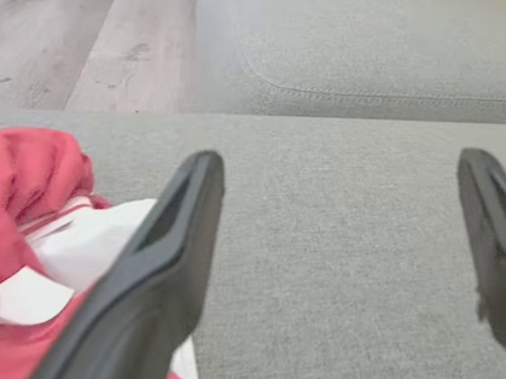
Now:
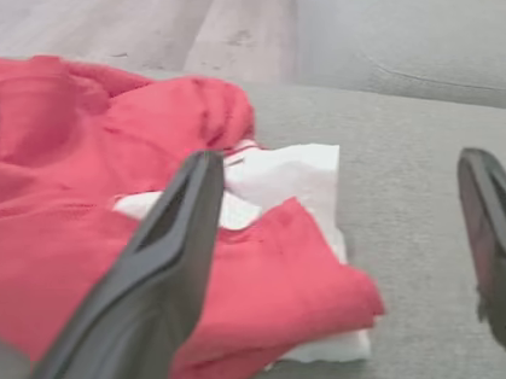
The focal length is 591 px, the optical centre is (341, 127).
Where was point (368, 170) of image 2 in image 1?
[230, 213]
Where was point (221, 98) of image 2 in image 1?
[43, 152]
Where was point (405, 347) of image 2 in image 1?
out of view
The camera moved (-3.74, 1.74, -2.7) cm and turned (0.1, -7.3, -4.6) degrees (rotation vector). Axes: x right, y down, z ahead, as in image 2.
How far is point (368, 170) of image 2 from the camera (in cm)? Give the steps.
Same point in image 1: (230, 213)
Lens distortion: small
Corrected for the turn = (230, 213) rotated by (-0.1, 7.3, 4.6) degrees = (300, 207)
Disparity in x = 300 - 368 = -68 px
Pixels from centre = 300 - 341 = -41 px
Depth = (focal length * move right - pixels from centre * move ahead) / disparity = (591 * (-3.74) - (-41) * (-2.7)) / (-68) = (-2210.34 - 110.7) / (-68) = -2321.04 / (-68) = 34.1 cm
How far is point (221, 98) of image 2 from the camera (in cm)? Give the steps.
Same point in image 1: (43, 152)
Lens distortion: small
Corrected for the turn = (43, 152) rotated by (-0.1, 7.3, 4.6) degrees = (131, 132)
Disparity in x = 131 - 221 = -90 px
Pixels from centre = 131 - 341 = -210 px
Depth = (focal length * move right - pixels from centre * move ahead) / disparity = (591 * (-3.74) - (-210) * (-2.7)) / (-90) = (-2210.34 - 567) / (-90) = -2777.34 / (-90) = 30.9 cm
